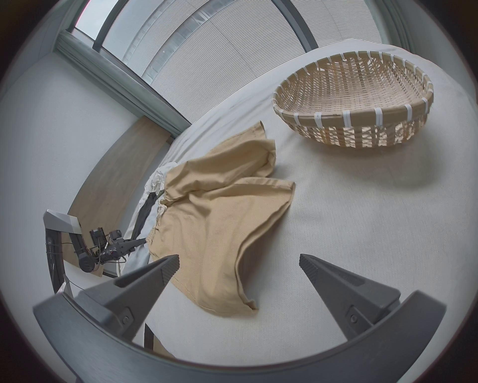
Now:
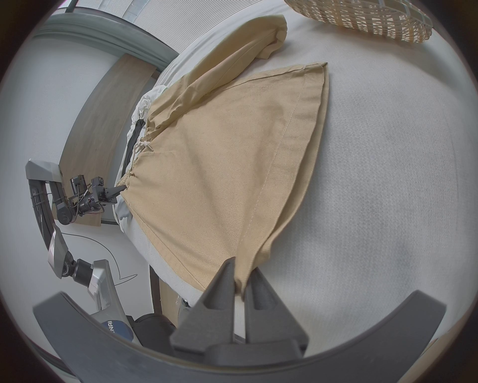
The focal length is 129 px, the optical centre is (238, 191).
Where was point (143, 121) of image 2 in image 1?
[155, 194]
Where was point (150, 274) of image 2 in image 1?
[145, 332]
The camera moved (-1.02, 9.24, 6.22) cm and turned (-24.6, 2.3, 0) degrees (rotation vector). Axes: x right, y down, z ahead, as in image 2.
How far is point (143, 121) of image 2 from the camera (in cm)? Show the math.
Match in image 1: (155, 194)
Lens distortion: too large to triangulate
Depth ≈ 45.8 cm
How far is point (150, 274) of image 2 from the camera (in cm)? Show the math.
Match in image 1: (145, 332)
Lens distortion: too large to triangulate
Depth ≈ 92.1 cm
